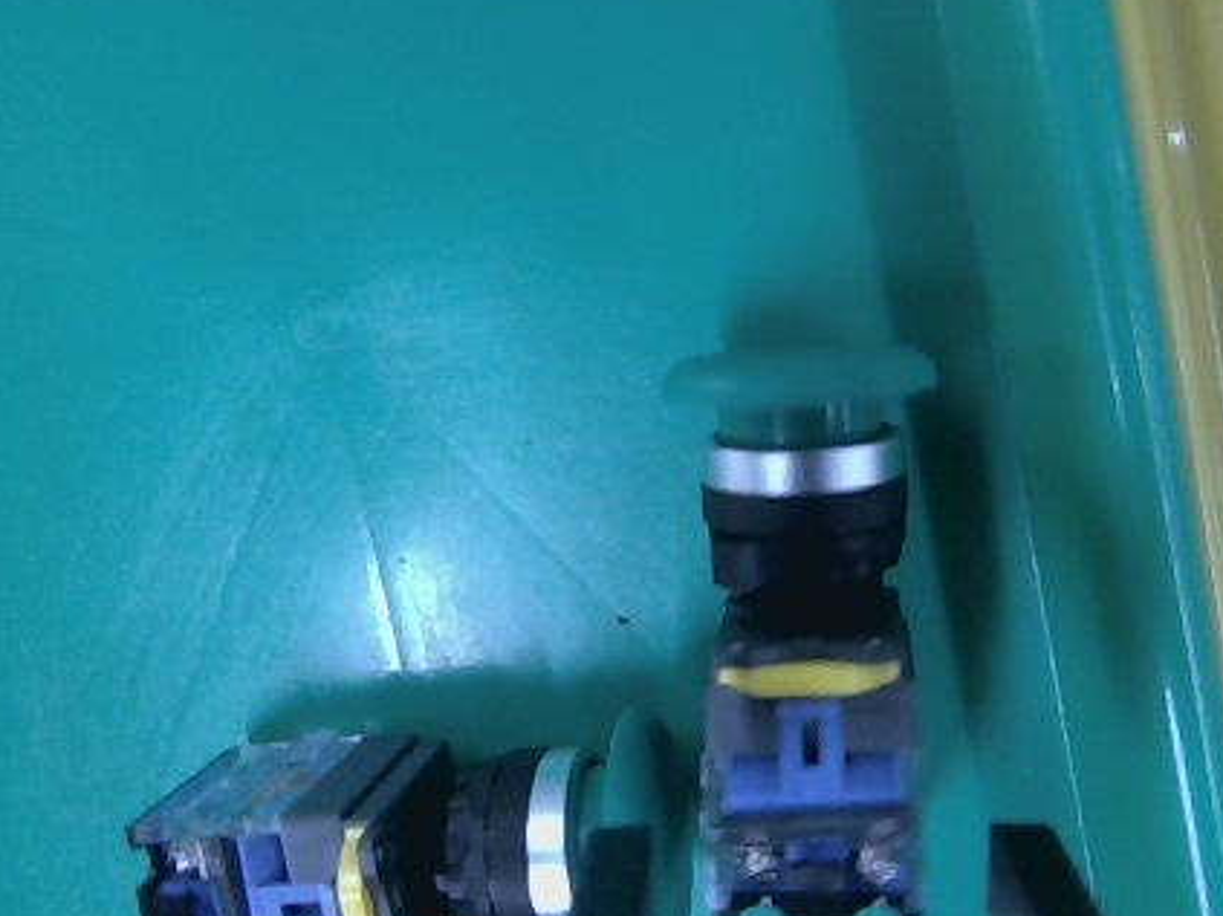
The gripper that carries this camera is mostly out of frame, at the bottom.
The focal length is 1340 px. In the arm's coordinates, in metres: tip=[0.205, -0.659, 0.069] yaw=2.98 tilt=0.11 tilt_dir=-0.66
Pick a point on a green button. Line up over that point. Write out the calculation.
Green button: at (802, 657)
Spot straight below the gripper: (824, 835)
Error right in the image: about -0.002 m
Error up in the image: about 0.025 m
Image right, in the arm's axes = (cos(yaw), sin(yaw)) = (cos(2.98), sin(2.98)) = (-0.987, 0.161)
Image up, in the arm's axes = (-sin(yaw), cos(yaw)) = (-0.161, -0.987)
Move = error right * image right + error up * image up = -0.002 * (-0.987, 0.161) + 0.025 * (-0.161, -0.987) = (-0.002, -0.025) m
Target = tip + move = (0.205, -0.659) + (-0.002, -0.025) = (0.203, -0.684) m
Length of the move = sqrt((-0.002)^2 + (-0.025)^2) = 0.025 m
Lined up to begin with (within 0.02 m)? 0.025 >= 0.02, so no
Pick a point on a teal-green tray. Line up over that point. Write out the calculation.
Teal-green tray: at (224, 73)
Spot straight below the gripper: (824, 835)
Error right in the image: about -0.095 m
Error up in the image: about 0.113 m
Image right, in the arm's axes = (cos(yaw), sin(yaw)) = (cos(2.98), sin(2.98)) = (-0.987, 0.161)
Image up, in the arm's axes = (-sin(yaw), cos(yaw)) = (-0.161, -0.987)
Move = error right * image right + error up * image up = -0.095 * (-0.987, 0.161) + 0.113 * (-0.161, -0.987) = (0.076, -0.127) m
Target = tip + move = (0.205, -0.659) + (0.076, -0.127) = (0.281, -0.786) m
Length of the move = sqrt(0.076^2 + (-0.127)^2) = 0.148 m
Lined up to begin with (within 0.02 m)? 0.148 >= 0.02, so no
